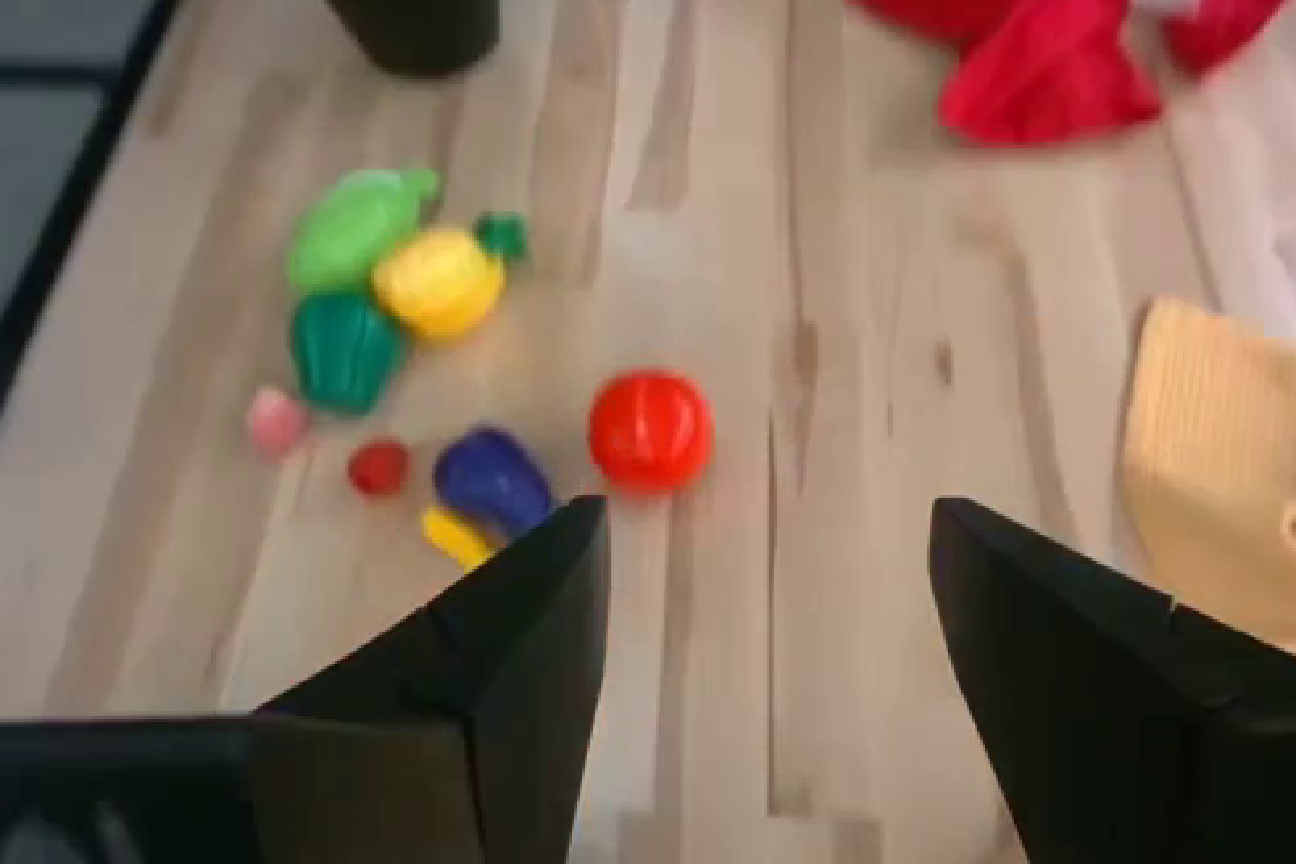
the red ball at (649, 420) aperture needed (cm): 5.1
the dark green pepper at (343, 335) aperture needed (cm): 4.6
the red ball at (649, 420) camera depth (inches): 14.1
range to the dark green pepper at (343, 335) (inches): 14.6
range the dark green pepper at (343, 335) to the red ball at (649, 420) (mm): 139
